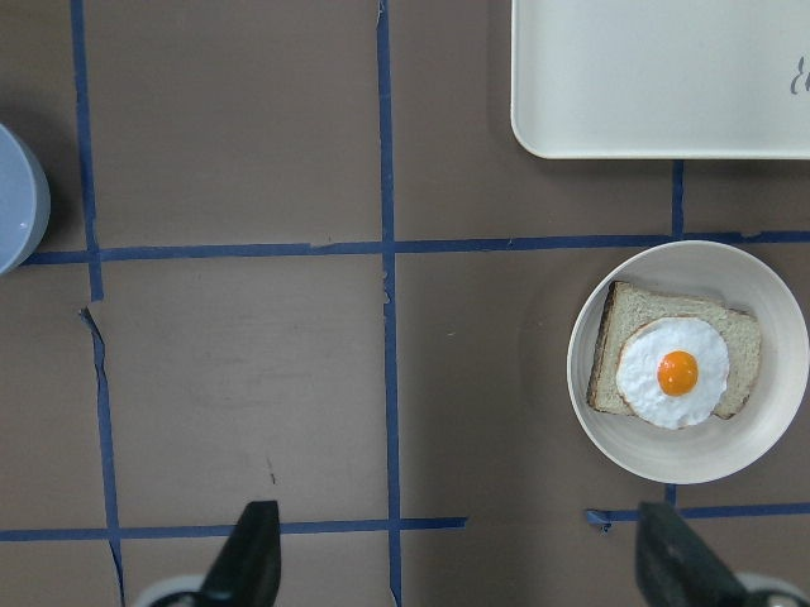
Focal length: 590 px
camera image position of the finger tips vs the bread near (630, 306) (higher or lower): lower
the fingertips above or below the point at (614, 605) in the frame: above
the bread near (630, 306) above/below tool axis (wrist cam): up 0.021 meters
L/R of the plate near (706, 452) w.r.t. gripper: right
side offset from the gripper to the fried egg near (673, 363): right 0.196 meters
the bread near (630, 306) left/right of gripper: right
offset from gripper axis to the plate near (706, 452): right 0.236 meters, down 0.103 meters
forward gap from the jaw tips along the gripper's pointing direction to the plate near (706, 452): 0.325 meters
